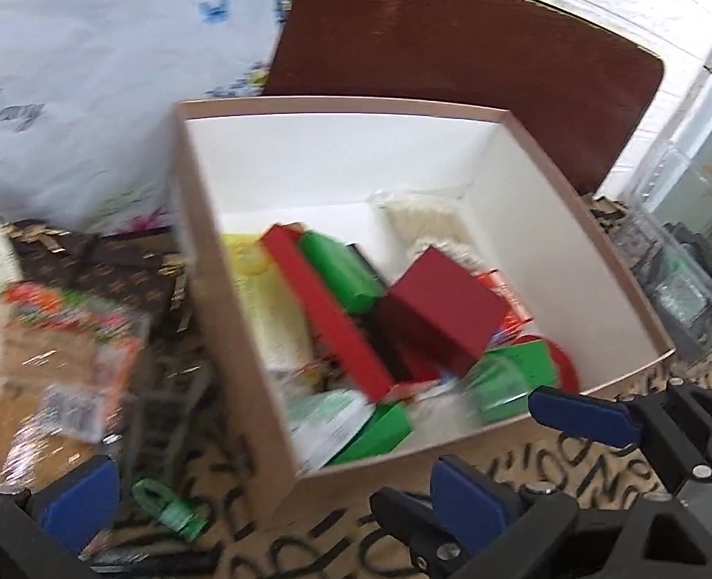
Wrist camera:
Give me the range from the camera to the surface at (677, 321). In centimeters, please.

52.5

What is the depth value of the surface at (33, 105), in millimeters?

289

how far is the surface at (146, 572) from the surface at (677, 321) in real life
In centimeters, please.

56.1

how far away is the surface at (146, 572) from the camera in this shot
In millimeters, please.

243

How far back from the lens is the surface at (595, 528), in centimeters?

8.1

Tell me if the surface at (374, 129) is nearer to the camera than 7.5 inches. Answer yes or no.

no

